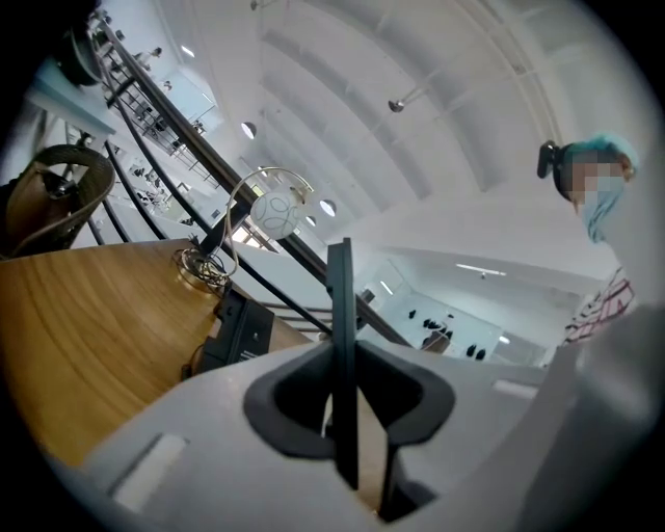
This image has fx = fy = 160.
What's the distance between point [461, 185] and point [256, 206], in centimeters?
approximately 356.9 centimeters
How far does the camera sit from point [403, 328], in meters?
approximately 3.946 meters
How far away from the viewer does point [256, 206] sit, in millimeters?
approximately 390 millimeters
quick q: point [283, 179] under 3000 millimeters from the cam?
no
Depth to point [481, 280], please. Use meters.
approximately 2.946 meters
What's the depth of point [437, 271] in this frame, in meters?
approximately 4.023 meters
